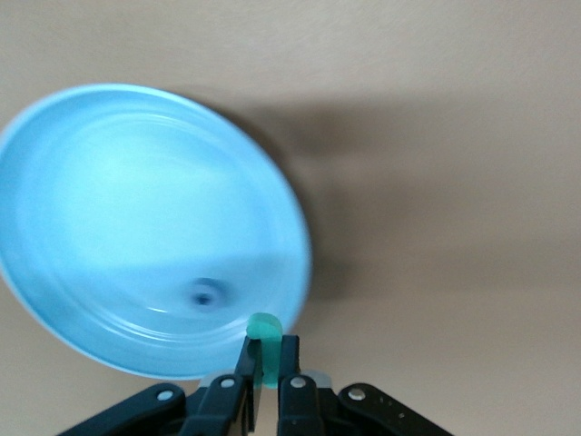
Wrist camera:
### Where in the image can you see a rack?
not in view

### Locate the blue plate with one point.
(110, 226)

